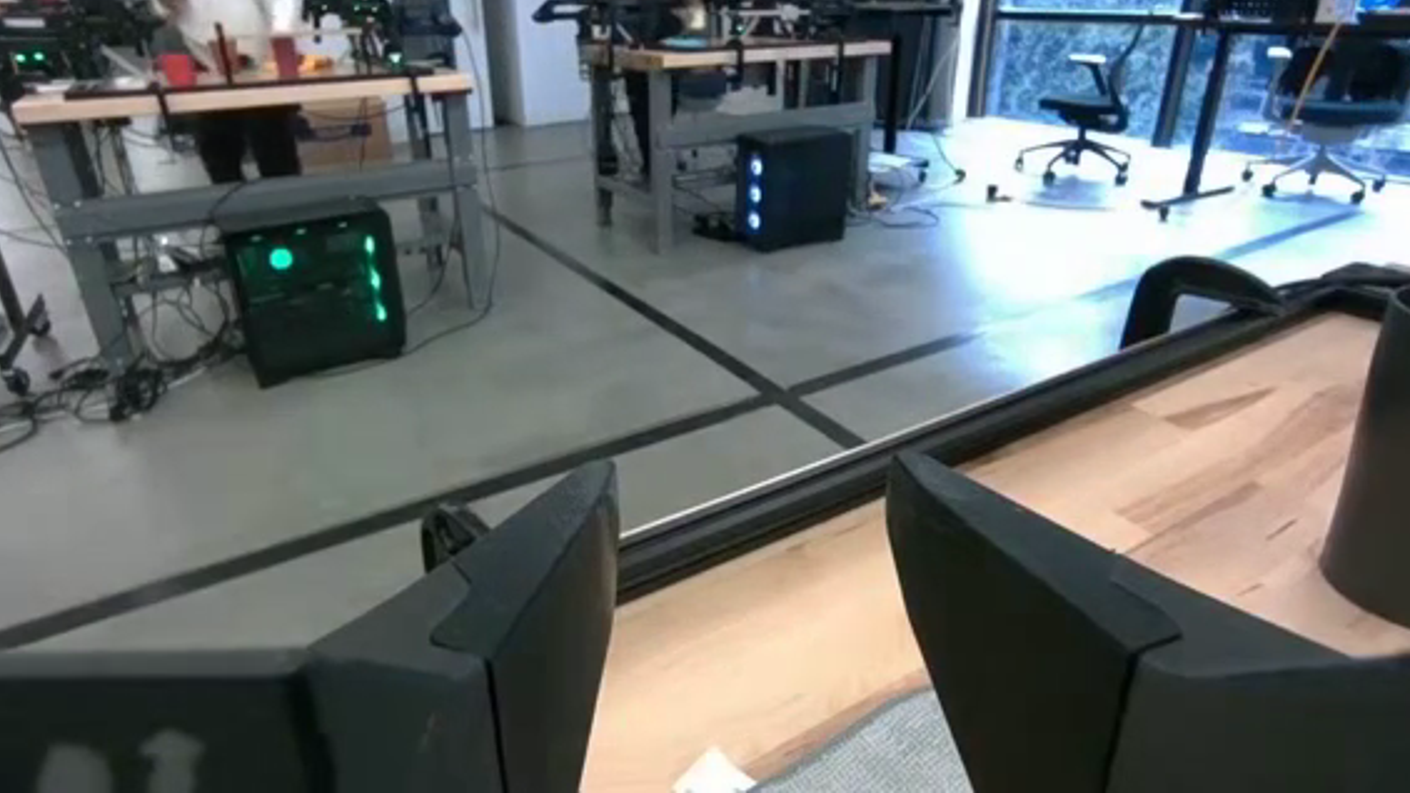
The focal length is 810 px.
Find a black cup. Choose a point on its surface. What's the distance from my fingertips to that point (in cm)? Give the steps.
Where the fingertips would meet: at (749, 493), depth ~ 11.0 cm
Black cup: at (1396, 542), depth ~ 33.5 cm
Forward = object depth - fingertip depth = 33.5 - 11.0 = 22.5 cm
Right of the fingertips ~ 29.2 cm
Down from the fingertips ~ 6.1 cm
Distance = sqrt(forward**2 + right**2 + down**2) = sqrt(22.5**2 + 29.2**2 + 6.1**2) = 37.4 cm
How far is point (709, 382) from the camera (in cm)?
240.1
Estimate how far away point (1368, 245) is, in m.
3.292
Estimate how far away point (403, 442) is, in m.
2.157
